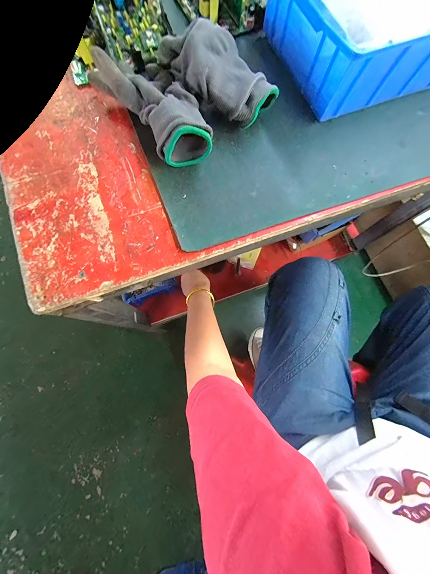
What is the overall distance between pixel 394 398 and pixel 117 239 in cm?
53.6

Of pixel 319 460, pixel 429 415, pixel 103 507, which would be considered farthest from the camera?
pixel 103 507

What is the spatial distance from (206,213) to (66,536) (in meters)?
1.22

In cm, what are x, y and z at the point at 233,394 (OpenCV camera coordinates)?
(2.1, 12.3, 25.8)

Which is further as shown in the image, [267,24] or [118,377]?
[118,377]

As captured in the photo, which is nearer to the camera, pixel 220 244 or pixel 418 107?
pixel 220 244

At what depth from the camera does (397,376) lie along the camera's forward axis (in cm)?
45.2

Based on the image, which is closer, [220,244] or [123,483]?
[220,244]

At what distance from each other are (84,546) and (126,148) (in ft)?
4.09

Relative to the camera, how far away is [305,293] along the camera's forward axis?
419mm

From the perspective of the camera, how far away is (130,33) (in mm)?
333

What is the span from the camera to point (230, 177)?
29.7 centimetres

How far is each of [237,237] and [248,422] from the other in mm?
200

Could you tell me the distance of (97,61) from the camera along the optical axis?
26.1 cm

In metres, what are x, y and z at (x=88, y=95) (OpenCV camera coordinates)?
(-0.179, -0.271, 0.317)

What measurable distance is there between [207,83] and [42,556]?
1.43 m

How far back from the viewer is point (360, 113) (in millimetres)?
330

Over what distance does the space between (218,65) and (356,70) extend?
15.8 centimetres

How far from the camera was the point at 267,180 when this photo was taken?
0.977ft

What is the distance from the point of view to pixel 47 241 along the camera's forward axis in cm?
26.9

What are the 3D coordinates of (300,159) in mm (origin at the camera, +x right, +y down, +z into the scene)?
(116, -172, 302)

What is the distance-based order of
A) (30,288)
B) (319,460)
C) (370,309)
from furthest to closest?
(370,309) → (319,460) → (30,288)

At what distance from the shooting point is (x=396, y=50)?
0.25m
